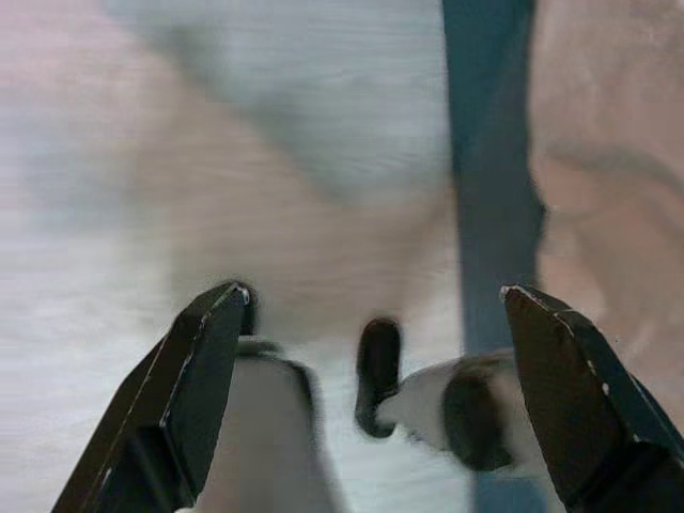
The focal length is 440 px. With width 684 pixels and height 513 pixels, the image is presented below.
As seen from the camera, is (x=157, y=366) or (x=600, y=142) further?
(x=600, y=142)

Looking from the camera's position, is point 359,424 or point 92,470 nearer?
point 92,470

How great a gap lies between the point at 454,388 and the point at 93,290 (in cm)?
49.7

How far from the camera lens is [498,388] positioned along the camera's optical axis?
310 millimetres

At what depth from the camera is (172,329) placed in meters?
0.08

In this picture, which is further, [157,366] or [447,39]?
[447,39]

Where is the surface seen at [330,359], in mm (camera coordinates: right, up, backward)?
(-20, -161, -654)

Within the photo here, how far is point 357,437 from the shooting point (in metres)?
0.68

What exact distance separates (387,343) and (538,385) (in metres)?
0.56

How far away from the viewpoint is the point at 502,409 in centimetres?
30.2

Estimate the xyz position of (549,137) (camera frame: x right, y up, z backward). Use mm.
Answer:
(226, 127, -474)

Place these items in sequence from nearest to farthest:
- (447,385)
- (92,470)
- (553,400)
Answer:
1. (92,470)
2. (553,400)
3. (447,385)

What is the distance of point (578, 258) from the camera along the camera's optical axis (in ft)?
1.54

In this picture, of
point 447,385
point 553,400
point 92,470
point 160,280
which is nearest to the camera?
point 92,470

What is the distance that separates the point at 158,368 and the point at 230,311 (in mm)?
27

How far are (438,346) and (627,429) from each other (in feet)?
2.13

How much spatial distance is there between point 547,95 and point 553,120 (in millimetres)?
28

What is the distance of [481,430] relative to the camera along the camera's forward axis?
31.5 centimetres

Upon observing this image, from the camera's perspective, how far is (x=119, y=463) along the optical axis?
2.47 inches

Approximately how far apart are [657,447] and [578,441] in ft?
0.05

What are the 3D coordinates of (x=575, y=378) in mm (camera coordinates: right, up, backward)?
(43, -23, -80)

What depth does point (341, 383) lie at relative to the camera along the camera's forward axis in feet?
2.16

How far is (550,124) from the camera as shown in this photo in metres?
0.47
